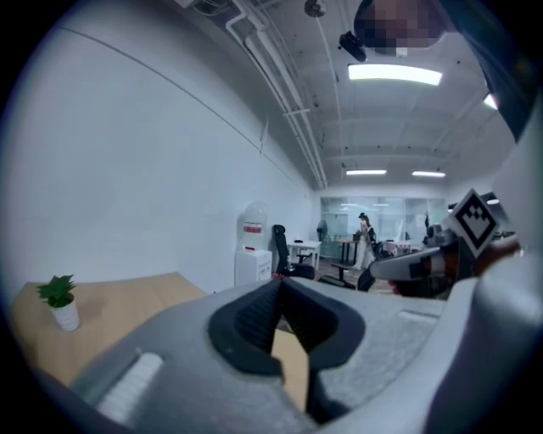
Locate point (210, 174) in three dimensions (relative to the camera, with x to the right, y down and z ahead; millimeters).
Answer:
(-583, -372, 1037)

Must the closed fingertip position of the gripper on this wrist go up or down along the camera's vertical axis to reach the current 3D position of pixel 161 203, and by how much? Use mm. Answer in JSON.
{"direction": "up", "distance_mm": 140}

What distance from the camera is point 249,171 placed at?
1542 mm

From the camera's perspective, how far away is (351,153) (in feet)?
12.114

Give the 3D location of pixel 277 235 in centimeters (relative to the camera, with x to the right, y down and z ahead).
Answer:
(0.8, 30.5, 200.7)

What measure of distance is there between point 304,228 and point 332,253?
1758 millimetres

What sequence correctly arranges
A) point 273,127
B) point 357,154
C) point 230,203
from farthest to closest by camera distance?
point 357,154 → point 273,127 → point 230,203

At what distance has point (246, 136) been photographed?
143.7 centimetres

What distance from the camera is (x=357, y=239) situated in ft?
11.798

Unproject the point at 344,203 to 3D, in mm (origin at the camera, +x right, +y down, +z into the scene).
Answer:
(2601, -469, 4616)

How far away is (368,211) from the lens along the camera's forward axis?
164.19 inches

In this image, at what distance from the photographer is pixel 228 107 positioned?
1.122 m

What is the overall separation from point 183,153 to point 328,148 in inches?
171.36

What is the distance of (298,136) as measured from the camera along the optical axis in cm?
210.7

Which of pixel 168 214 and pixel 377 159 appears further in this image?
pixel 377 159

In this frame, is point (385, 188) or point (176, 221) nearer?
point (176, 221)

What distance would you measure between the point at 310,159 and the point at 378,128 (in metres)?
2.186

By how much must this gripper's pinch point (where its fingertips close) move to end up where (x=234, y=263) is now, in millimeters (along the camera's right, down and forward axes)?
(-464, 462, 1203)

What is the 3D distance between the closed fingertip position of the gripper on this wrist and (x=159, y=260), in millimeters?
992

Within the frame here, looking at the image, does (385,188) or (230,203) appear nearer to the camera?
(230,203)

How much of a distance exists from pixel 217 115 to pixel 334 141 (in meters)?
3.671

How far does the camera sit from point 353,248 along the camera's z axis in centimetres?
409.2

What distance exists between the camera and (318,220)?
4985mm

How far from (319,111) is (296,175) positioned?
1720mm

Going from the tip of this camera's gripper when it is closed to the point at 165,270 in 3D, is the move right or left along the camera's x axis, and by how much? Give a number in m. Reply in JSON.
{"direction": "left", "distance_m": 0.776}

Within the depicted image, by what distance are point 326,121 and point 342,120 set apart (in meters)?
0.394

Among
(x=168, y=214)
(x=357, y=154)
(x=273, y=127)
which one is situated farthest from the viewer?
(x=357, y=154)
